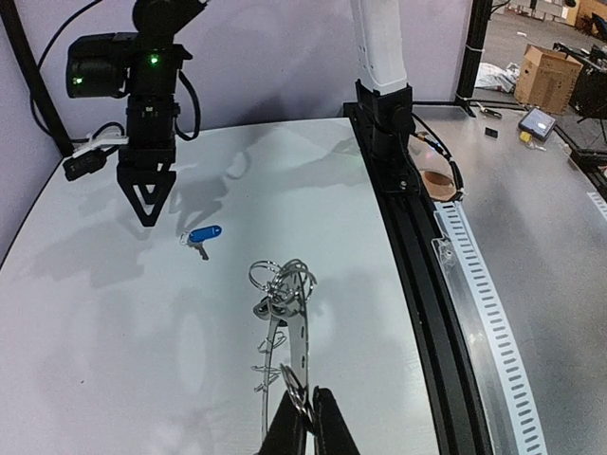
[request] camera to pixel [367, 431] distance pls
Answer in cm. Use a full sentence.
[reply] The depth at pixel [367, 431] is 27.8 cm.
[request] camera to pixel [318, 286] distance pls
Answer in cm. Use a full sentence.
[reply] The depth at pixel [318, 286] is 39.9 cm.
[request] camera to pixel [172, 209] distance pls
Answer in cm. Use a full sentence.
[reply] The depth at pixel [172, 209] is 50.5 cm.
